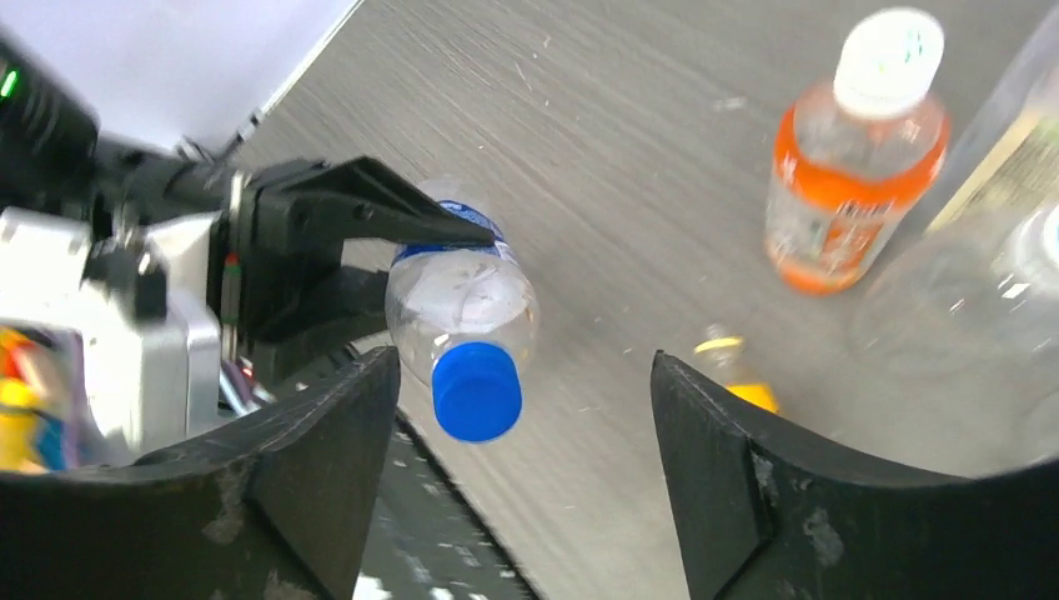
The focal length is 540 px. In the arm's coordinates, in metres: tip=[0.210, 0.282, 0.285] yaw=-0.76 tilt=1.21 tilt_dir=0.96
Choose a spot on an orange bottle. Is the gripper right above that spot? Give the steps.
Orange bottle: at (862, 138)
Going straight down, the gripper lands at: (661, 428)
Gap right in the picture ≈ 0.111 m
Gap up in the picture ≈ 0.096 m
Picture right, in the arm's axes = (cos(yaw), sin(yaw)) = (cos(-0.76), sin(-0.76)) = (0.725, -0.689)
Picture up, in the arm's axes = (-sin(yaw), cos(yaw)) = (0.689, 0.725)
Move = gap right × picture right + gap up × picture up = 0.111 × (0.725, -0.689) + 0.096 × (0.689, 0.725) = (0.147, -0.007) m
Goal = tip + move = (0.210, 0.282) + (0.147, -0.007) = (0.357, 0.275) m
Distance to move = √(0.147² + (-0.007)²) = 0.147 m
Lined up (within 0.02 m)? 0.147 ≥ 0.02, so no
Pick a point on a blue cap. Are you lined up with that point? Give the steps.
Blue cap: at (476, 384)
Going straight down, the gripper lands at: (661, 428)
Gap right in the picture ≈ -0.024 m
Gap up in the picture ≈ -0.002 m
Picture right, in the arm's axes = (cos(yaw), sin(yaw)) = (cos(-0.76), sin(-0.76)) = (0.725, -0.689)
Picture up, in the arm's axes = (-sin(yaw), cos(yaw)) = (0.689, 0.725)
Move = gap right × picture right + gap up × picture up = -0.024 × (0.725, -0.689) + (-0.002) × (0.689, 0.725) = (-0.019, 0.015) m
Goal = tip + move = (0.210, 0.282) + (-0.019, 0.015) = (0.191, 0.297) m
Distance to move = √((-0.019)² + 0.015²) = 0.024 m
Lined up (within 0.02 m)? 0.024 ≥ 0.02, so no
